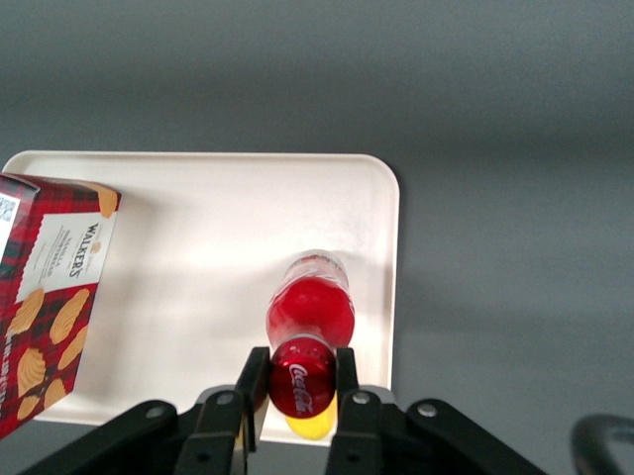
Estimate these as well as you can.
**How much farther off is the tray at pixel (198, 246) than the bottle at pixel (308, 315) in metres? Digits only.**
0.182

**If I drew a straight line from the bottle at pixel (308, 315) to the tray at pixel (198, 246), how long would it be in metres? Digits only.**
0.214

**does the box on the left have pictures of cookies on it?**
yes, it does

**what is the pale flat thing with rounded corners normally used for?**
it's normally used for holding or carrying things.

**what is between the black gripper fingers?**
a red coca-cola bottle

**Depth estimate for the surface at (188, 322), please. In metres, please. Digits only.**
0.363

